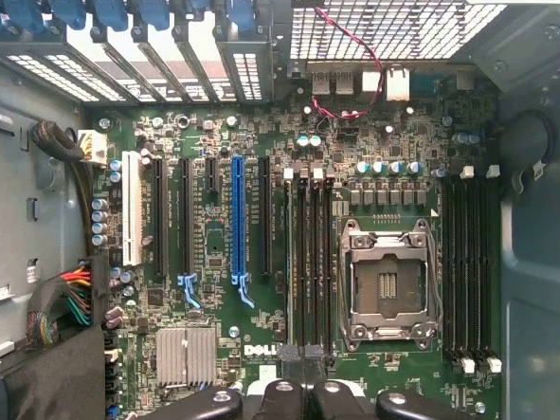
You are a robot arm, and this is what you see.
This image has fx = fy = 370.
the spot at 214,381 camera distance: 29.0 centimetres
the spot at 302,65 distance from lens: 26.8 centimetres
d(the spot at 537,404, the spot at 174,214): 30.0 centimetres
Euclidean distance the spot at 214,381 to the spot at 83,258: 14.2 centimetres
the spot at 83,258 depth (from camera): 29.6 centimetres
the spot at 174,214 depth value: 29.8 centimetres
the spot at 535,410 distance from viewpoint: 26.0 centimetres
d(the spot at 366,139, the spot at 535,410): 23.2 centimetres
